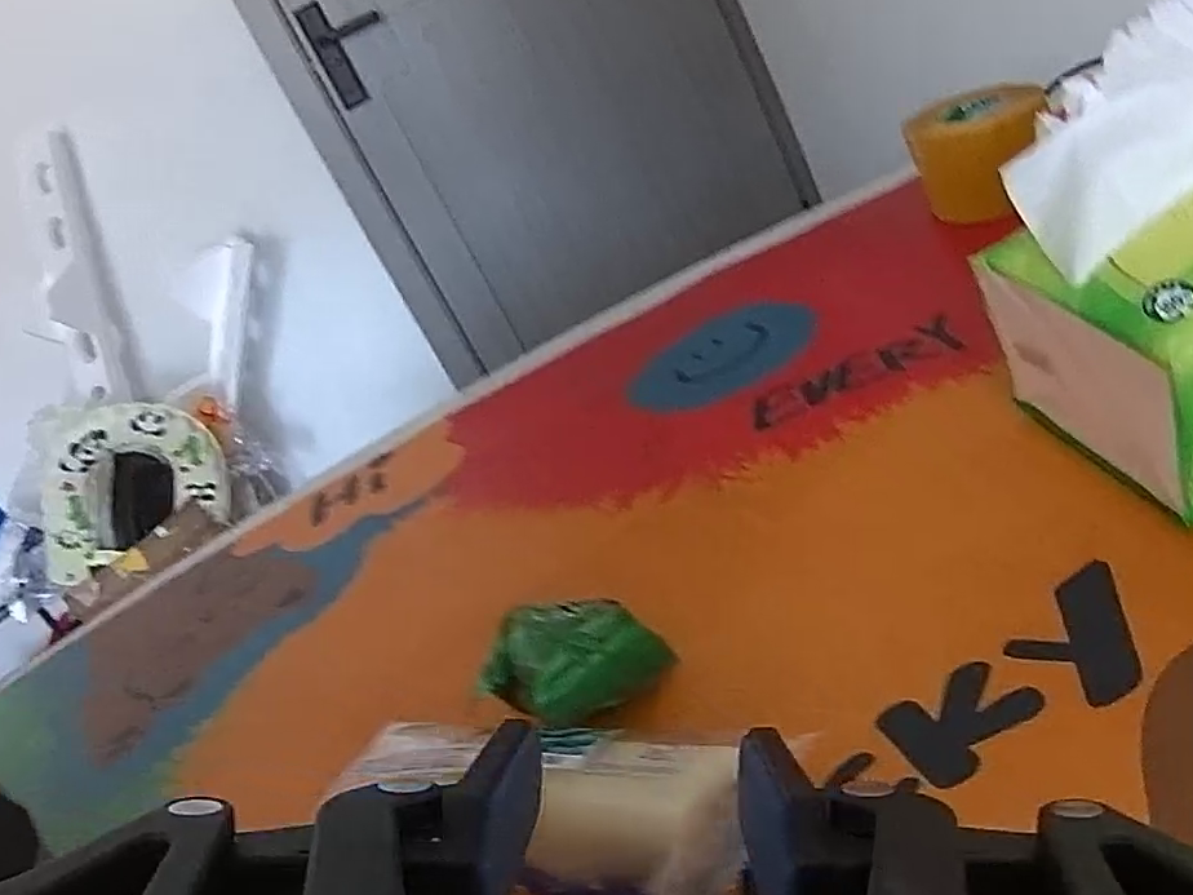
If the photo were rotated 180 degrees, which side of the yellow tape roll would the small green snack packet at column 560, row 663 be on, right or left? right
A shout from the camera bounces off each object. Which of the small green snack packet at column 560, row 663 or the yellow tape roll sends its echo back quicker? the small green snack packet
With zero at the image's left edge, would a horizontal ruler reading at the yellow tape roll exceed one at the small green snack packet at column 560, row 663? yes
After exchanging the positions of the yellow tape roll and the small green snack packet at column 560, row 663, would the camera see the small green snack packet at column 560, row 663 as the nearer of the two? no
